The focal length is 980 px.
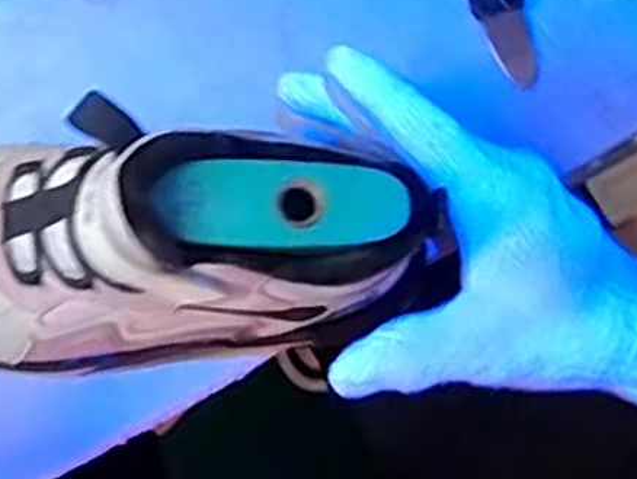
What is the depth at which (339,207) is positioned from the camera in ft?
1.095

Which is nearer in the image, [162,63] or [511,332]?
[511,332]

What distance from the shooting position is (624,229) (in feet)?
3.782

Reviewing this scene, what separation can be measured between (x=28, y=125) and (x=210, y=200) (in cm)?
17.4

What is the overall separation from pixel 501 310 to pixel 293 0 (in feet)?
0.625

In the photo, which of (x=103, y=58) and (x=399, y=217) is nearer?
(x=399, y=217)

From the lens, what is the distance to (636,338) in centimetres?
41.1

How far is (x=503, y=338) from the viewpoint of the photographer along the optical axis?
15.77 inches

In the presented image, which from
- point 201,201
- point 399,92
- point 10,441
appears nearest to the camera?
point 201,201

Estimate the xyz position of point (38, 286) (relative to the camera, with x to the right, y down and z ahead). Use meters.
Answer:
(-0.111, 0.019, 0.386)

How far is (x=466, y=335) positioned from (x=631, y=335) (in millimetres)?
68

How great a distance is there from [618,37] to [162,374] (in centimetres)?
27.9

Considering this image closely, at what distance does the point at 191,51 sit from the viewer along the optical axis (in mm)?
475

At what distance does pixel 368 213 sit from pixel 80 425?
201mm

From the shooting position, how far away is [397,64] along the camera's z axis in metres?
0.486

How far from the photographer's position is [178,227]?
32.4 centimetres

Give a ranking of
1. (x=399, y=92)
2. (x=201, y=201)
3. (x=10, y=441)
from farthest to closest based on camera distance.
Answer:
(x=10, y=441) → (x=399, y=92) → (x=201, y=201)

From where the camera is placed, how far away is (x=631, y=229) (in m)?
1.146

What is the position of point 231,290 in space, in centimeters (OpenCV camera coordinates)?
(-3.1, 1.8, 35.5)

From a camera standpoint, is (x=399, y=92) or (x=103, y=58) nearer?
(x=399, y=92)

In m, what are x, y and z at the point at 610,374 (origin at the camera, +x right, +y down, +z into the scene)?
(0.119, 0.055, 0.416)

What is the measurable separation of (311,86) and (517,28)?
0.129m

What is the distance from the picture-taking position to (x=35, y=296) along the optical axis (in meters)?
0.391
